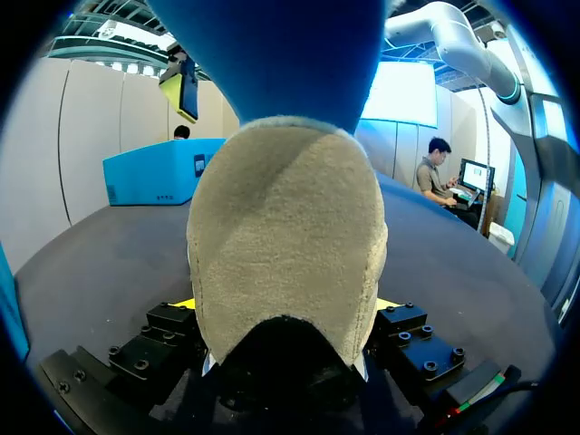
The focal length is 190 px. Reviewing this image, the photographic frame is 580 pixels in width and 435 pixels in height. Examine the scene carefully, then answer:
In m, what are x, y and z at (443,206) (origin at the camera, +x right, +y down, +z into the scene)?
(1.504, -0.154, 1.404)

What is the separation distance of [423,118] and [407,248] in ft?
5.64

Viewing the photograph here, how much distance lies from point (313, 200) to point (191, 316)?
0.07 m

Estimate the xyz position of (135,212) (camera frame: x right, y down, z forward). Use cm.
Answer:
(-34.4, -2.2, 33.1)

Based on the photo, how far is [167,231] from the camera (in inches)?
9.97

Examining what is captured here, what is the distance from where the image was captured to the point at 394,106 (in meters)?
1.34

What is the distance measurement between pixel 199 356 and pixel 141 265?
171 millimetres

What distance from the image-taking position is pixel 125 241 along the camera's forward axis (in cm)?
21.6

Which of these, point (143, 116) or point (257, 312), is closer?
point (257, 312)

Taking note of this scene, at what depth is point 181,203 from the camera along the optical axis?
1.215ft

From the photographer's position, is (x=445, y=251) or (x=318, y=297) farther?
(x=445, y=251)

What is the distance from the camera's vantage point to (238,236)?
5.2 centimetres

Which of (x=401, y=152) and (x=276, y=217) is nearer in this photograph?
(x=276, y=217)

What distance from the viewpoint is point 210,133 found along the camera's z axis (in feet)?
7.77

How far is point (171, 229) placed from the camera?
0.26m

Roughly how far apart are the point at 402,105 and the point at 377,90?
29.8 cm

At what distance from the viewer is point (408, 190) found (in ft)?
1.75

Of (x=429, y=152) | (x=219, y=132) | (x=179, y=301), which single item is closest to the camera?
(x=179, y=301)

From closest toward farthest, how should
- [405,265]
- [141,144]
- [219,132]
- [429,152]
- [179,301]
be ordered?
[179,301], [405,265], [429,152], [141,144], [219,132]

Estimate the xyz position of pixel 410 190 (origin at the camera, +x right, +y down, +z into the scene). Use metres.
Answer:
(0.404, -0.103, 0.533)

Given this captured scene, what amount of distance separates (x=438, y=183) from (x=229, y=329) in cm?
210.3

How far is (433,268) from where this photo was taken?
173 mm

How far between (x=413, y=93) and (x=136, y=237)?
2031 mm
